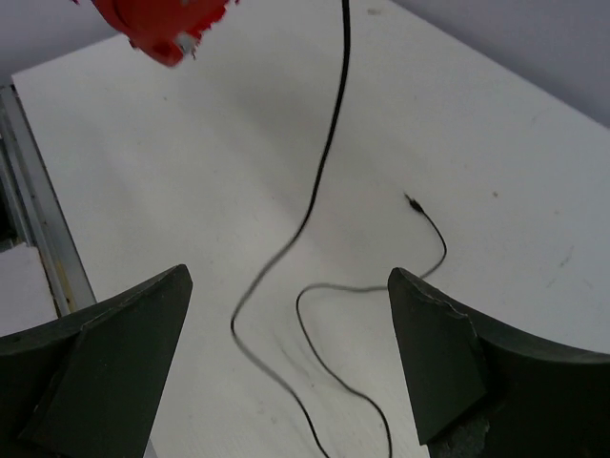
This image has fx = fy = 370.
If I'm looking through this camera, how far away is the spot at x=405, y=126? Give it in inches. A rough figure will do. Digits only.
22
what is distance of the spot at x=504, y=186 to the camera
Give it in inches. A rough figure will do. Digits only.
19
am i right that the spot at x=109, y=238 is further from camera than the spot at x=533, y=322
yes
What is the depth value of the spot at x=395, y=259? Give it in inches. A rough figure will do. Digits only.
17
